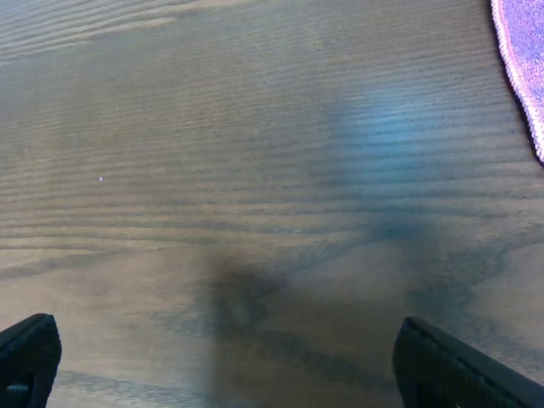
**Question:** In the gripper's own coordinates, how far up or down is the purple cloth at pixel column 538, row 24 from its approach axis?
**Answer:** up 2.9 in

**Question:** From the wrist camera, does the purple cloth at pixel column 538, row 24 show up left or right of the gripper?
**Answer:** right

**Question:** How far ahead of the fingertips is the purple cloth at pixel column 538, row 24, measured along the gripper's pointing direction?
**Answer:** 5.4 in

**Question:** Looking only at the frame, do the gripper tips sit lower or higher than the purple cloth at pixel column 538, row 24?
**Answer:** lower

